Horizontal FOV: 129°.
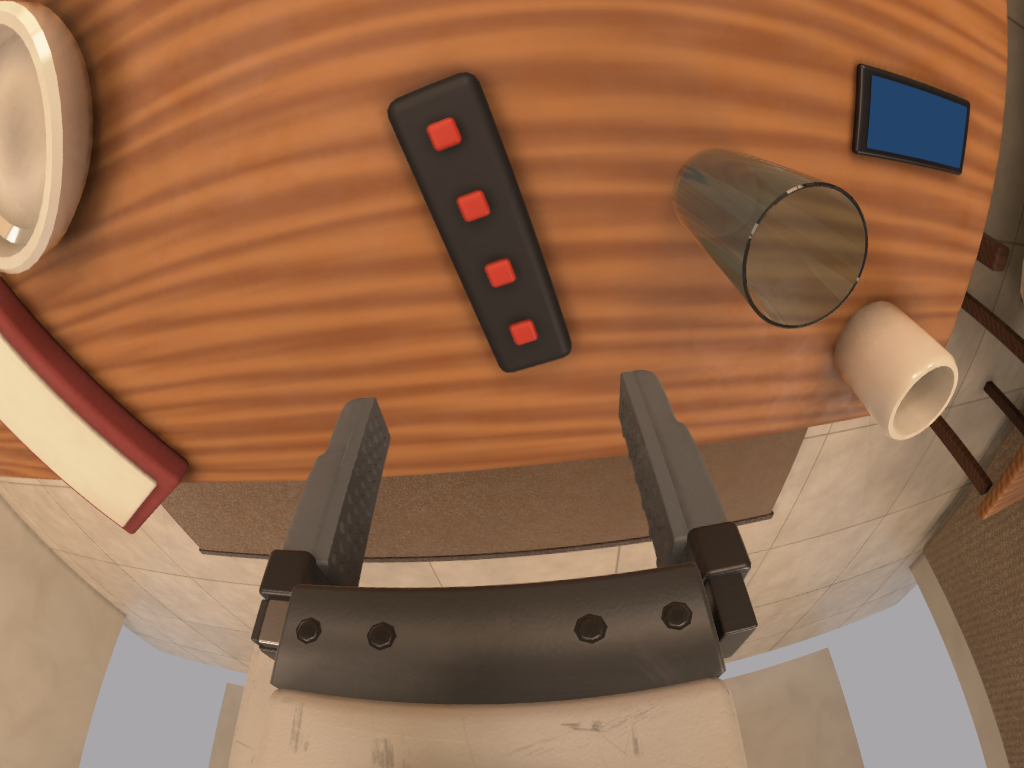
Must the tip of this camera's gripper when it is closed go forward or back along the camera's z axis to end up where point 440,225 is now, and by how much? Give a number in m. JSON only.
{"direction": "forward", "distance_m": 0.124}

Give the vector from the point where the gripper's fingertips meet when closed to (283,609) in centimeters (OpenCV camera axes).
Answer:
(-4.0, 3.7, -5.8)

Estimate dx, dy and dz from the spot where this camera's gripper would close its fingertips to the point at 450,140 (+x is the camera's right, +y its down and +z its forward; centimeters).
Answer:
(-2.9, -13.6, 8.7)

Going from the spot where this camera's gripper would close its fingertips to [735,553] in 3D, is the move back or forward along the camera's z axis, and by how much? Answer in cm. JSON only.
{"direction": "back", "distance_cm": 5.7}

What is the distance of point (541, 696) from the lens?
0.051m

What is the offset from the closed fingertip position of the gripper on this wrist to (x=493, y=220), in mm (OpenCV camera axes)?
(-7, -101, 123)

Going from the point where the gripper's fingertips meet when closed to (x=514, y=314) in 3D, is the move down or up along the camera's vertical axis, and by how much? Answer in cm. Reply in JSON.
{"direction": "up", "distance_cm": 5.1}

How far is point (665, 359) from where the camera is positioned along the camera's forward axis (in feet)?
1.104

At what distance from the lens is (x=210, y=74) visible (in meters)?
0.194

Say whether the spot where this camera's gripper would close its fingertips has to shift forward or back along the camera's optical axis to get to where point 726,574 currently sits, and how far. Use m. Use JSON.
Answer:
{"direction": "back", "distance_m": 0.059}

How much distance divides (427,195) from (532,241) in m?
0.068

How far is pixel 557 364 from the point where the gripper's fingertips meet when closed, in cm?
21.2

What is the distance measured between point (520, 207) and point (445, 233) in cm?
4.7

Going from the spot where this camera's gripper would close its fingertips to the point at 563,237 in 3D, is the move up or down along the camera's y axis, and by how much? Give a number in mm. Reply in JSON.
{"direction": "up", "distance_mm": 99}

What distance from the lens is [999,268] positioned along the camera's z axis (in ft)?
1.778

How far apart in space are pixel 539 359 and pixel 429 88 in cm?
18.9

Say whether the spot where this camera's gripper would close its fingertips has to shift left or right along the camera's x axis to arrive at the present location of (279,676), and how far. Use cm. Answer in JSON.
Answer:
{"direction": "left", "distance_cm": 3.3}

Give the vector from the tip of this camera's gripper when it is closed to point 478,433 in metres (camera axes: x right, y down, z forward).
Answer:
(-0.024, 0.035, 0.248)

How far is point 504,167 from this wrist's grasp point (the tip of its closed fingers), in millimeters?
165

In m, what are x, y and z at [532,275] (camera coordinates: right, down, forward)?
(0.013, -0.067, 0.275)
